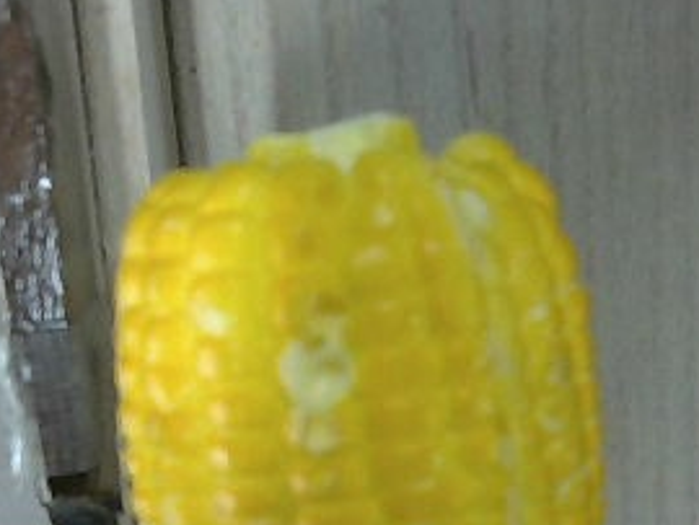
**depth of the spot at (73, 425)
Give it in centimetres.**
about 16.3 cm

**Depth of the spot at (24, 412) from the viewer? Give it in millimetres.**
about 164 mm

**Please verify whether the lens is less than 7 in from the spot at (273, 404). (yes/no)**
yes

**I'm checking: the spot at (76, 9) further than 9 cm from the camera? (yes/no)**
yes

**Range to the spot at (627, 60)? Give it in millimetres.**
about 187 mm

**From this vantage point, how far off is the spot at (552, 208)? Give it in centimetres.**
about 12.5 cm

